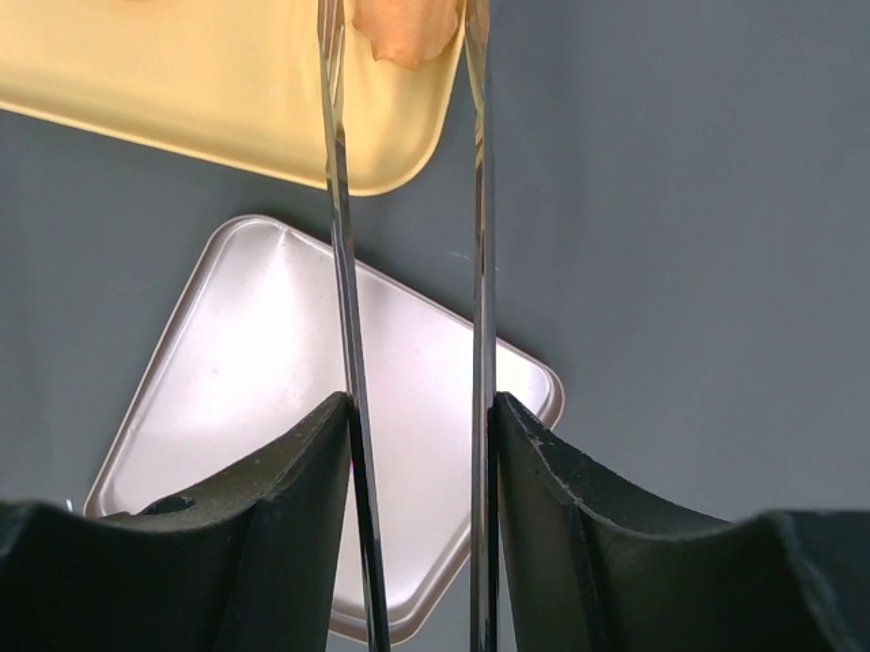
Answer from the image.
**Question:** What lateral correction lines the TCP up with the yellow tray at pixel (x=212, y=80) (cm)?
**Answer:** left 8.8 cm

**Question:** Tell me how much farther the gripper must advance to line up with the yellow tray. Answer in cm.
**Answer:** 14.0 cm

